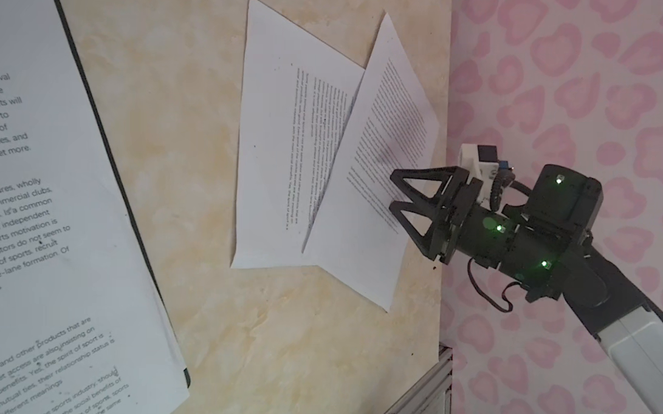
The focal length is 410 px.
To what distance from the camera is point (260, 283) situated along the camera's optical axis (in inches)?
14.68

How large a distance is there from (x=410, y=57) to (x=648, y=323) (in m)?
0.410

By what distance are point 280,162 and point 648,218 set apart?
1.829ft

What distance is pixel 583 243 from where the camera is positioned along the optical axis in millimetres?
418

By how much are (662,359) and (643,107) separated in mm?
388

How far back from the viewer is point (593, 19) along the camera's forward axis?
603 mm

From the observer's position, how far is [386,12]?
517mm

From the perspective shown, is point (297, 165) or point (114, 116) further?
point (297, 165)

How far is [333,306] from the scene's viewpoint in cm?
46.0

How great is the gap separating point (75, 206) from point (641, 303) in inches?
17.95

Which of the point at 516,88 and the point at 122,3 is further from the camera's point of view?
the point at 516,88

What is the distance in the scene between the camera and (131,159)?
0.282 metres

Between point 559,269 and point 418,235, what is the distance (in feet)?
0.578

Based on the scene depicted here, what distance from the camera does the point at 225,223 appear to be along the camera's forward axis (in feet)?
1.119

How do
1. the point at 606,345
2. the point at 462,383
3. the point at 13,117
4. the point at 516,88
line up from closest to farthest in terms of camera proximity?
the point at 13,117, the point at 606,345, the point at 516,88, the point at 462,383

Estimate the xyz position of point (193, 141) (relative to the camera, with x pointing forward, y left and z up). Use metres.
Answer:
(0.317, 0.101, 0.043)

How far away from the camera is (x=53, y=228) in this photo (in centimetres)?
24.3

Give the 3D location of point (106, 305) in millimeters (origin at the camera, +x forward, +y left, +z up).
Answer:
(265, 140, -59)

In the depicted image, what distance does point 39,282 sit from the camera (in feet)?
0.783

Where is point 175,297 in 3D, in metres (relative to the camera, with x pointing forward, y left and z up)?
(0.308, 0.114, -0.064)

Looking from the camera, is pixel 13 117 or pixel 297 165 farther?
pixel 297 165

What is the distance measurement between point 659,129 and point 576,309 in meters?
0.352

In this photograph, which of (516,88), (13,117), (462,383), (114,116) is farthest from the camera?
(462,383)
